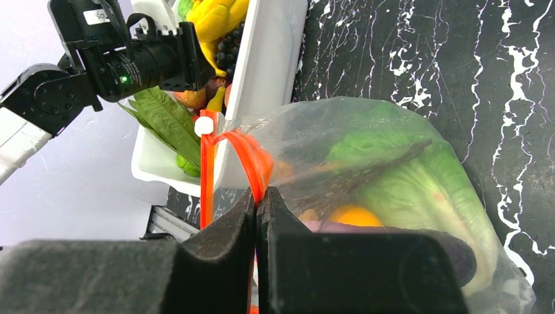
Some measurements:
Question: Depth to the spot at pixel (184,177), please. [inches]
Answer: Somewhere near 23.8 in.

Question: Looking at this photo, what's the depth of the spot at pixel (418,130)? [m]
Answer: 0.341 m or so.

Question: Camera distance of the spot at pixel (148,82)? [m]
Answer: Roughly 0.387 m.

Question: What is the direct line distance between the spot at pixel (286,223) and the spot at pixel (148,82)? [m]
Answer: It's about 0.361 m.

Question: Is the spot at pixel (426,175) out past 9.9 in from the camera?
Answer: yes

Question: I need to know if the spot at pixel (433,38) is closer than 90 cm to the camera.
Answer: yes

